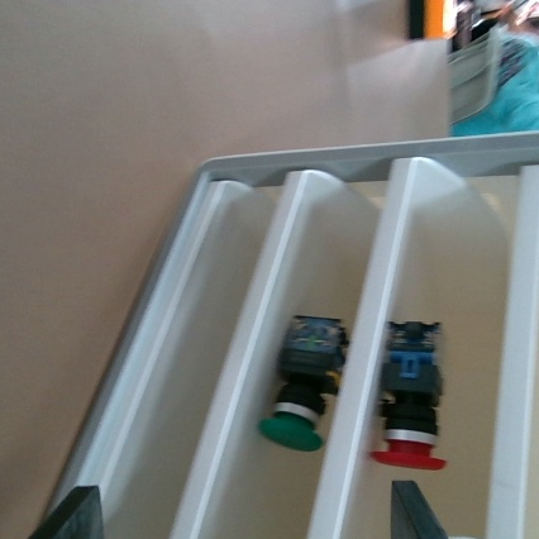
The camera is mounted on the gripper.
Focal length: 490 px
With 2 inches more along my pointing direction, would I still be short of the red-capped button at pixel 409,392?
yes
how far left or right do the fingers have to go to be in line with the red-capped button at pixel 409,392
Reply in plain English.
About 3.1 inches to the right.
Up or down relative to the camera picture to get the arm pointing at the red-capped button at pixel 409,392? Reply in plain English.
Should be up.
